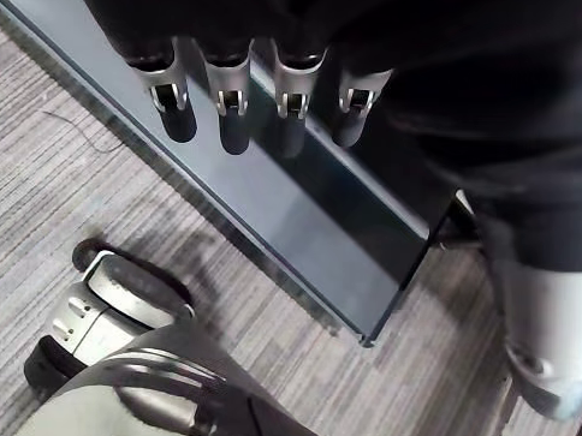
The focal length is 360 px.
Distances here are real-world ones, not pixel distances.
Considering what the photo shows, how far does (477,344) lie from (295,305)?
445 millimetres

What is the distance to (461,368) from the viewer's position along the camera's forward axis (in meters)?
0.781

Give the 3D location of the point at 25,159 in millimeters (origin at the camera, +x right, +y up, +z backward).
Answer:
(-385, 85, -525)

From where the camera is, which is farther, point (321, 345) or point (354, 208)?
point (321, 345)

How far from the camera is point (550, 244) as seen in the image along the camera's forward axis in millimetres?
89

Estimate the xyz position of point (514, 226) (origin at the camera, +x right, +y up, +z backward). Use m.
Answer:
(0.053, -0.002, -0.089)

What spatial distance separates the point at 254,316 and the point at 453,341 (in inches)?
17.64

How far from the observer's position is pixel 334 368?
0.666 m

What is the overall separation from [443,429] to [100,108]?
0.868 meters

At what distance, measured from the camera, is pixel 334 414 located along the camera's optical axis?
2.136 feet

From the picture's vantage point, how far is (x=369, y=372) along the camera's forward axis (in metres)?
0.692

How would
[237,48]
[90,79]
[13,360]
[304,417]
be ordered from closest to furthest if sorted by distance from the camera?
[237,48]
[90,79]
[13,360]
[304,417]

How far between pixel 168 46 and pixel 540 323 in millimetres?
135

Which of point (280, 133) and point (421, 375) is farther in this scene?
point (421, 375)

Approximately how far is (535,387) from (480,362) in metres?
0.785

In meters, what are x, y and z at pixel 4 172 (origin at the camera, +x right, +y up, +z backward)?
(-0.408, 0.065, -0.512)

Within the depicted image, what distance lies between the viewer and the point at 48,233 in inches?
20.59

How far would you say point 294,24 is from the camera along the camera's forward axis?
3.00 inches

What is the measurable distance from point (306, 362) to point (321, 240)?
9.96 inches

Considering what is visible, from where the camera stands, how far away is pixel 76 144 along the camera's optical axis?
0.556 meters

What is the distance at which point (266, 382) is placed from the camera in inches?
24.11

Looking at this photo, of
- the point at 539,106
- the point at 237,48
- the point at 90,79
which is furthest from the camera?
the point at 90,79

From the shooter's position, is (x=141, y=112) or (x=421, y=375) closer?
(x=141, y=112)
